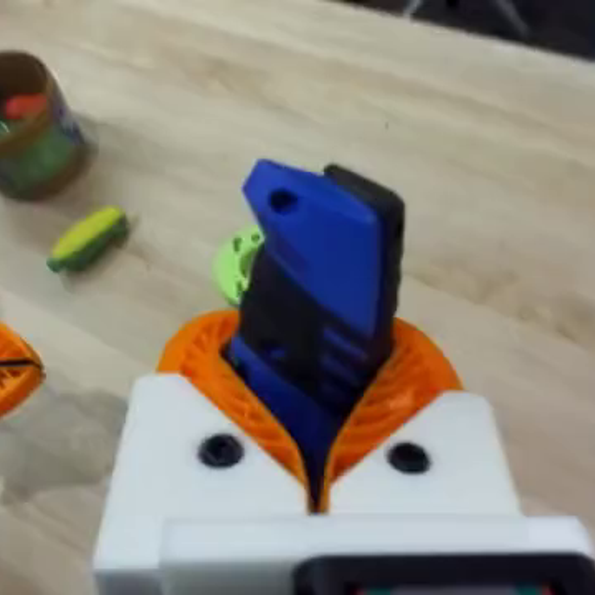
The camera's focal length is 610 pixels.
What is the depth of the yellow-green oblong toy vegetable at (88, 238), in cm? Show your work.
Actual size ≈ 9.2 cm
Edge pixels: (52, 268), (122, 211)
Apparent size = √((122 - 52)² + (268 - 211)²) = 90 px
Depth = focal length · actual size / apparent size = 610 · 9.2 / 90 = 62.4 cm
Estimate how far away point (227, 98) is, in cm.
71.8
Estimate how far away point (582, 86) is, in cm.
64.2
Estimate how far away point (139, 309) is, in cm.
60.6
